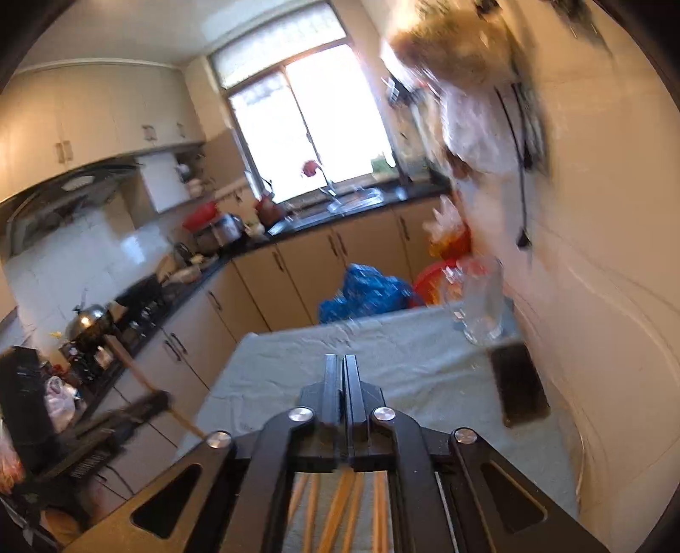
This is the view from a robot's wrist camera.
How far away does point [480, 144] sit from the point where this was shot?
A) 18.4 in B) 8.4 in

A) 18.4 in

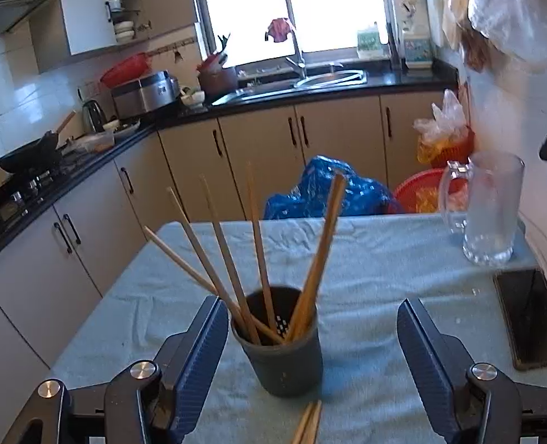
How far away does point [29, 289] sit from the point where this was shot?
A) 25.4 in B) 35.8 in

B) 35.8 in

